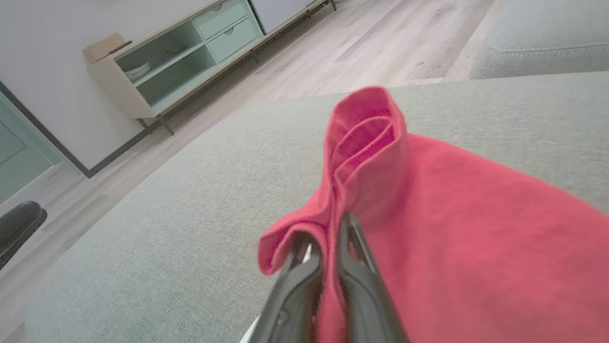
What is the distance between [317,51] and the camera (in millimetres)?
2111

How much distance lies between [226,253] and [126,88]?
198.5 centimetres

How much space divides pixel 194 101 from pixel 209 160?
2089mm

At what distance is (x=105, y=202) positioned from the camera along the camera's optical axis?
1.608m

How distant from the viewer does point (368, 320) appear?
6.0 cm

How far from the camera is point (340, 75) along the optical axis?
5.216 ft

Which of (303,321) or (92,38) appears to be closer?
(303,321)

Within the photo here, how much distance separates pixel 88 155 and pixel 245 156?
6.926 ft

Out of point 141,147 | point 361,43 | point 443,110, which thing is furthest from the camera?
point 141,147

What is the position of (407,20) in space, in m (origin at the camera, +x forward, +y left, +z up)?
(1.848, -0.611, 0.889)

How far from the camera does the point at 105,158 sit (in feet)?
6.962

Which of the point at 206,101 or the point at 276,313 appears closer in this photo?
the point at 276,313

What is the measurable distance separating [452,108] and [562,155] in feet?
0.387

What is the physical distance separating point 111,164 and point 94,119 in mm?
294

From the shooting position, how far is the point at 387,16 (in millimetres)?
2090

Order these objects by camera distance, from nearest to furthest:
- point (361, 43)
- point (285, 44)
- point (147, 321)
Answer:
point (147, 321) < point (361, 43) < point (285, 44)

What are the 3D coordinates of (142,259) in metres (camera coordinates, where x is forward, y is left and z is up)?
(0.319, 0.165, -0.090)

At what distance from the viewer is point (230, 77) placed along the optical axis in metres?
2.514

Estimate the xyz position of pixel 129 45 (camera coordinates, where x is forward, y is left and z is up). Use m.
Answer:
(1.885, 1.004, 0.720)

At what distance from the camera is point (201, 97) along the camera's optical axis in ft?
7.757

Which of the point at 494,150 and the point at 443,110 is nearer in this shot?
the point at 494,150

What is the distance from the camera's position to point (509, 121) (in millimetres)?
239

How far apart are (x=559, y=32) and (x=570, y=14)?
0.037 metres
